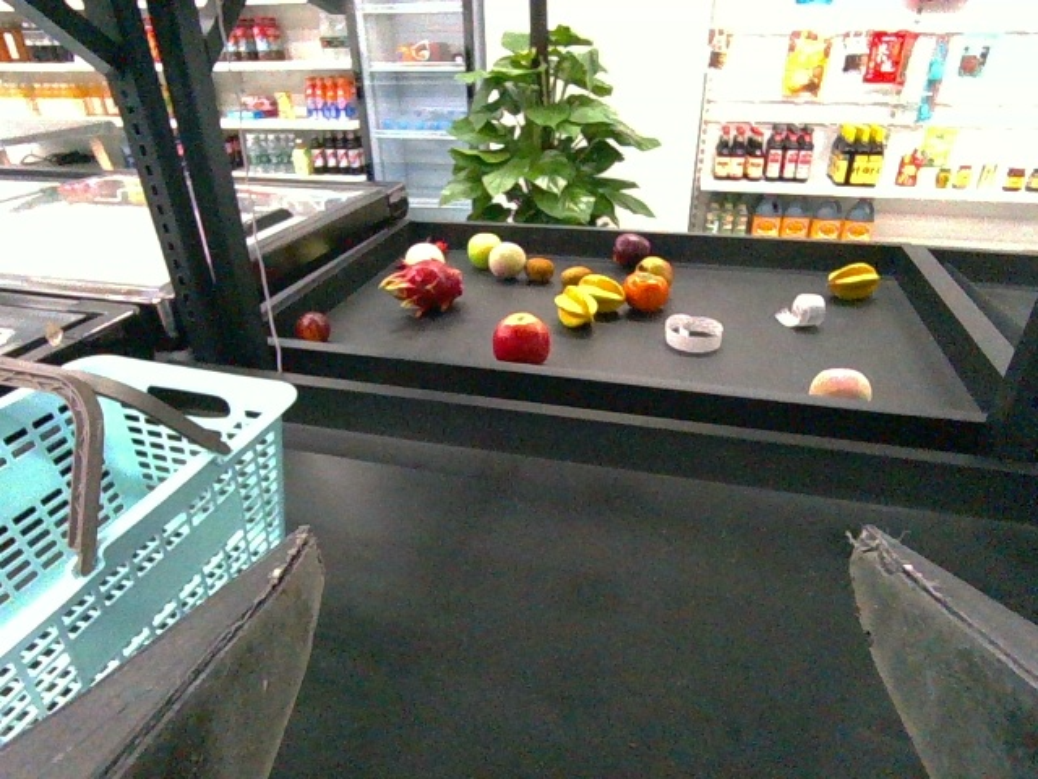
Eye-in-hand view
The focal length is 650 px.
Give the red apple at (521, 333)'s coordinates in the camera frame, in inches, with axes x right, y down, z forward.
0.1, -4.2, 42.2
